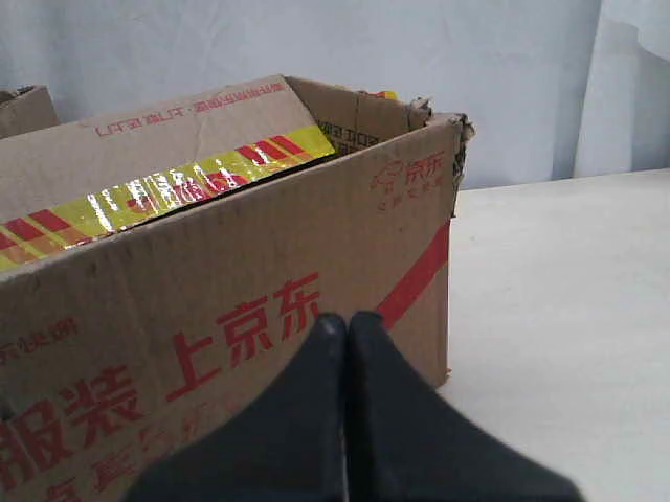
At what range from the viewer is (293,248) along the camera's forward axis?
0.839 ft

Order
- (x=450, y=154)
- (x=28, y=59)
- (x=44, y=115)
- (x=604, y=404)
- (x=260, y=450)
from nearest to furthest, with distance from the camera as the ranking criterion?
1. (x=260, y=450)
2. (x=450, y=154)
3. (x=604, y=404)
4. (x=44, y=115)
5. (x=28, y=59)

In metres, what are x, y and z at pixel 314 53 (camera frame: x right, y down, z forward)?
(-0.024, -0.221, 0.645)

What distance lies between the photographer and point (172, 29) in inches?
24.77

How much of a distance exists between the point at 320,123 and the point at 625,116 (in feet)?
1.608

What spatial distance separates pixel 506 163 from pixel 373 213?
0.501 meters

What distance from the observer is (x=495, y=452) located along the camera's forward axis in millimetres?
63

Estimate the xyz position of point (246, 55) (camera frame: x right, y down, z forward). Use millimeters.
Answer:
(-108, -217, 644)

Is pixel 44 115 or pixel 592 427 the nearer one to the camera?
pixel 592 427

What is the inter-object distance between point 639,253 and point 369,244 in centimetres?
38.3

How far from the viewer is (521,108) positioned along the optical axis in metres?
0.688

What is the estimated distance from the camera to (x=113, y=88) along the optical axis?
2.158ft

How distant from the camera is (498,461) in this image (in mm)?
60

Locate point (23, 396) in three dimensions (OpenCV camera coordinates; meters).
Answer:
(-0.118, 0.063, 0.198)

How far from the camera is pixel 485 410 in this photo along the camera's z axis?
0.372m

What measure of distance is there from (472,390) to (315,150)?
21.8 cm

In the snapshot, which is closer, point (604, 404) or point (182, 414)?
point (182, 414)

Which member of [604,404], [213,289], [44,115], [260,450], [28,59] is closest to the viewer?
[260,450]

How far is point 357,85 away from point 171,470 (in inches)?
25.50

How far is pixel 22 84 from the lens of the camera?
64.9 centimetres

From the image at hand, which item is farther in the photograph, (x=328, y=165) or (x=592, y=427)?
(x=592, y=427)

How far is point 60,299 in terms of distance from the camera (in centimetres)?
19.6

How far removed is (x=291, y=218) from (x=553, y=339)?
0.949 ft
